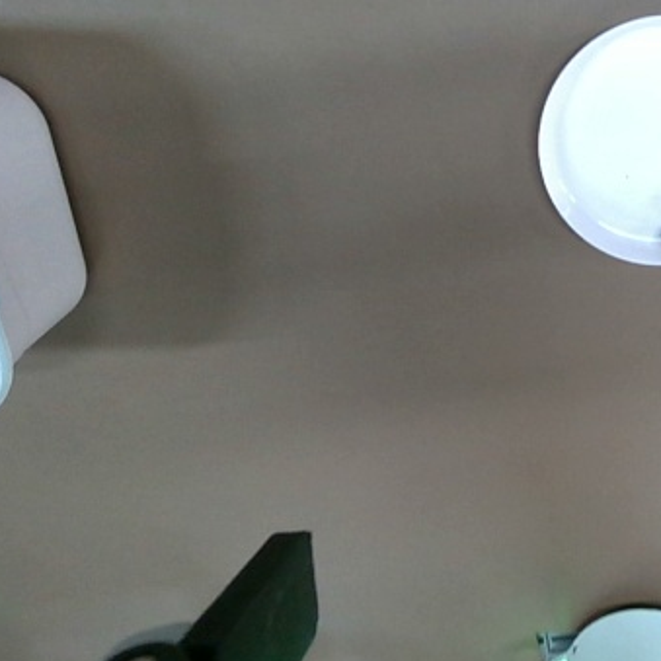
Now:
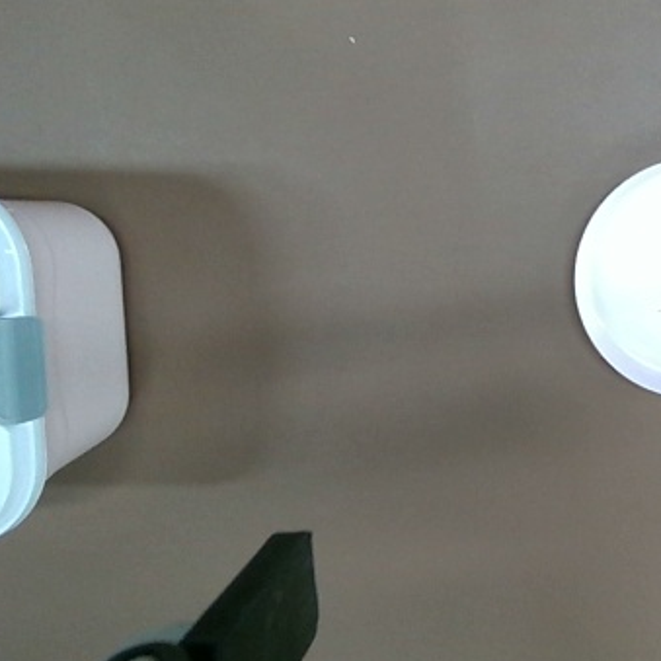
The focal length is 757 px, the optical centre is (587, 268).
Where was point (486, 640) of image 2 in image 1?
[464, 479]
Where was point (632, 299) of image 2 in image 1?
[599, 165]
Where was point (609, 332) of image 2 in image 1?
[576, 200]
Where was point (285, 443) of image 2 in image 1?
[253, 310]
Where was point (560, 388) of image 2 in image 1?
[527, 254]
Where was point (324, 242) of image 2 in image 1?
[270, 108]
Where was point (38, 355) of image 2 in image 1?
out of view
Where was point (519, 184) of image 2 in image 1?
[477, 42]
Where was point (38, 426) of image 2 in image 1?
out of view
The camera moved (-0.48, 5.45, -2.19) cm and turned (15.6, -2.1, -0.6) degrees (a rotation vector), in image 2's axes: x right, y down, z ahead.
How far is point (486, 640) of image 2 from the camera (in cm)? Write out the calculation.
Match in image 1: (464, 479)
Lens distortion: small
With the camera's turn undone = (464, 479) rotated by (-15.6, 2.1, 0.6) degrees = (475, 723)
Disparity in y = 723 - 640 = 83 px
Pixels from centre = 723 - 268 = 455 px
Depth = (focal length * move down - pixels from centre * move ahead) / disparity = (757 * 5.45 - 455 * (-2.19)) / 83 = (4125.65 - (-996.45)) / 83 = 5122.1 / 83 = 61.7 cm
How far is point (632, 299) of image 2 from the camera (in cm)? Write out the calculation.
Match in image 1: (599, 165)
Lens distortion: small
With the camera's turn undone = (599, 165) rotated by (-15.6, 2.1, 0.6) degrees = (627, 373)
Disparity in y = 373 - 299 = 74 px
Pixels from centre = 373 - 268 = 105 px
Depth = (focal length * move down - pixels from centre * move ahead) / disparity = (757 * 5.45 - 105 * (-2.19)) / 74 = (4125.65 - (-229.95)) / 74 = 4355.6 / 74 = 58.9 cm
